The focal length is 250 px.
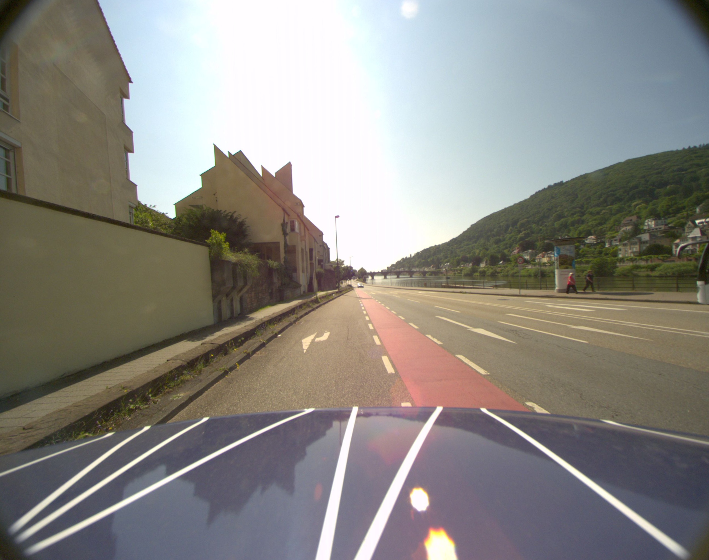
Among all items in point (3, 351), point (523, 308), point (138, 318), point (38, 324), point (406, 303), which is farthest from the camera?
point (406, 303)

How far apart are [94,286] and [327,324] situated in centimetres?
672

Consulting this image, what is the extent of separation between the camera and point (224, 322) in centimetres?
1014

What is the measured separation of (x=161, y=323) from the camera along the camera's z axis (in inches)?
256

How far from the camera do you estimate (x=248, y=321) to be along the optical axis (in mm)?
10568

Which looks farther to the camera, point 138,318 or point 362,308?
point 362,308

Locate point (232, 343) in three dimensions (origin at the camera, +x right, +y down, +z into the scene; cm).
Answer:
(-287, 141, 578)

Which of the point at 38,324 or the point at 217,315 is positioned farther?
the point at 217,315

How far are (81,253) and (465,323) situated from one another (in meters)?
10.5

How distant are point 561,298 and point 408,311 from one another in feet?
40.0

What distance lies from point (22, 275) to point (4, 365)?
1.26 metres

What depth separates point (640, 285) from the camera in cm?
1710

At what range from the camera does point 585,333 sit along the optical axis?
7259 mm

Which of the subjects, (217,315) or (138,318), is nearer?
(138,318)

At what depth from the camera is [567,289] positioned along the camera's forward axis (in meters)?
18.7

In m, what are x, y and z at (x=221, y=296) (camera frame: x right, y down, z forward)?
(-5.07, 0.51, 9.41)

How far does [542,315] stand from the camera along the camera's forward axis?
10.8m

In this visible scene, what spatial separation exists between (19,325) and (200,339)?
13.3 feet

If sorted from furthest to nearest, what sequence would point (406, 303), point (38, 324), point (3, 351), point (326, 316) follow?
point (406, 303)
point (326, 316)
point (38, 324)
point (3, 351)

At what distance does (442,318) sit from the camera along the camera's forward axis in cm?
1080

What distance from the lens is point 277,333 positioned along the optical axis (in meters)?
8.05

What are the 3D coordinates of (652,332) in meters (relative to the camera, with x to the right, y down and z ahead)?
(8.70, 1.45, 7.30)

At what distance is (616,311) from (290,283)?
22.8m
